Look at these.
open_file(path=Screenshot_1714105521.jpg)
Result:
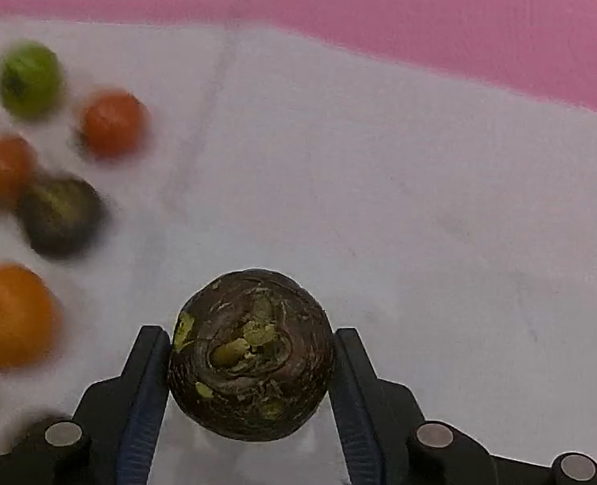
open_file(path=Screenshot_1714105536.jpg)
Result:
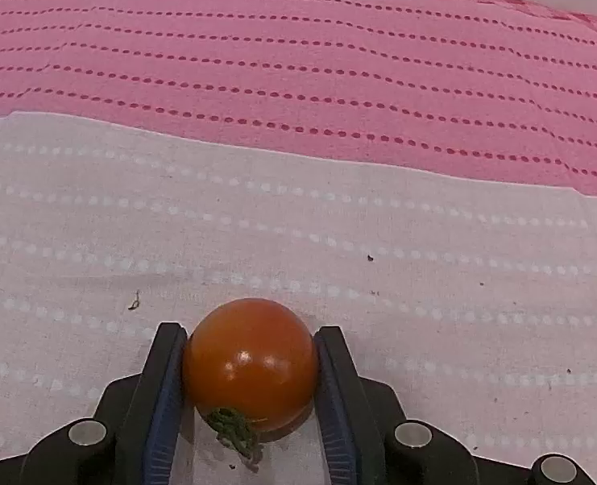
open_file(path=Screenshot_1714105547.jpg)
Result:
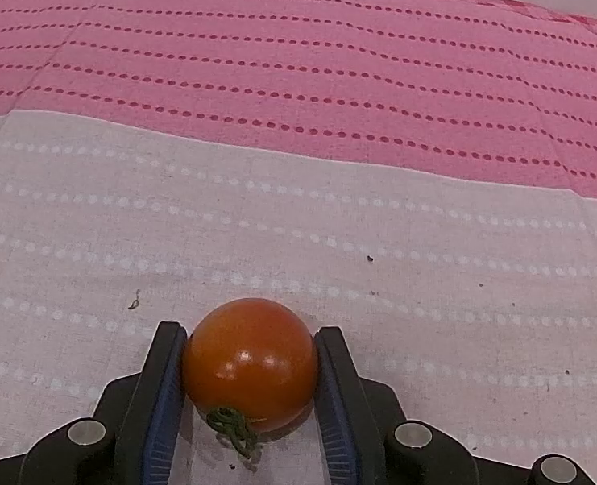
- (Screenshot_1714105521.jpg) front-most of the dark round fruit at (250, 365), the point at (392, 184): dark round fruit at (250, 365)
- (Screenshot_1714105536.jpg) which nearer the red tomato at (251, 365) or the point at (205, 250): red tomato at (251, 365)
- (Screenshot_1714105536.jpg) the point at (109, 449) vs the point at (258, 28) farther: point at (258, 28)
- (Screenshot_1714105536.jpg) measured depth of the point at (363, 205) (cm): 16.6
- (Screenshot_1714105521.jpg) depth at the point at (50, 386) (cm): 16.2
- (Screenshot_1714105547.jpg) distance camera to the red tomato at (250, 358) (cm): 10.2
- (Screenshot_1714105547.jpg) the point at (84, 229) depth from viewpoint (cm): 14.5
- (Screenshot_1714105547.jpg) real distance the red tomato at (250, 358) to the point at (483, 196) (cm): 11.5
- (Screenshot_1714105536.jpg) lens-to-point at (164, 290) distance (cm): 13.8
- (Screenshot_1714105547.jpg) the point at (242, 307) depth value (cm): 11.3
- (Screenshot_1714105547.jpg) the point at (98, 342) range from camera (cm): 12.5
